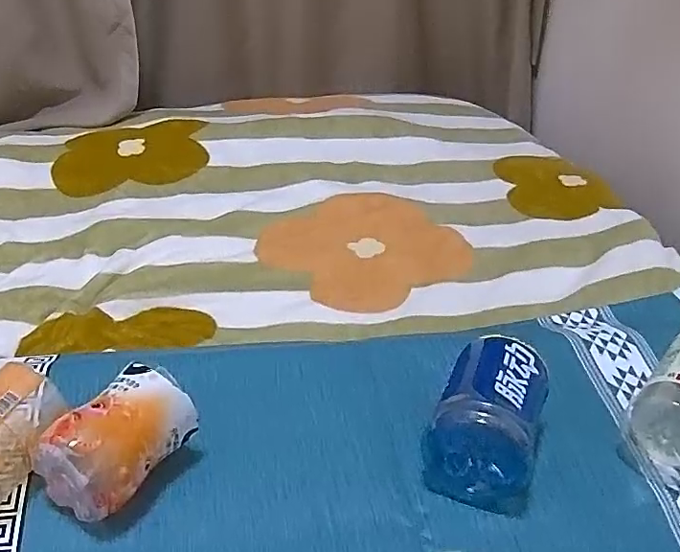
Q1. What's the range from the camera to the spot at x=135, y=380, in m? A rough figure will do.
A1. 0.39 metres

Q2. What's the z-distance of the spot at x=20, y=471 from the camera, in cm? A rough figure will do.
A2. 36 centimetres

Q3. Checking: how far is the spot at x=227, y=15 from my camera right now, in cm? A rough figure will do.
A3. 144 centimetres

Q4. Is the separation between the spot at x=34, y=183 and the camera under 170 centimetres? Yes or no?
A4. yes

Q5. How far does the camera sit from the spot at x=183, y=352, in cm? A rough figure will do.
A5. 51 centimetres

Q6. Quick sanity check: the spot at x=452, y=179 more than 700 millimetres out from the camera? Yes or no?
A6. yes

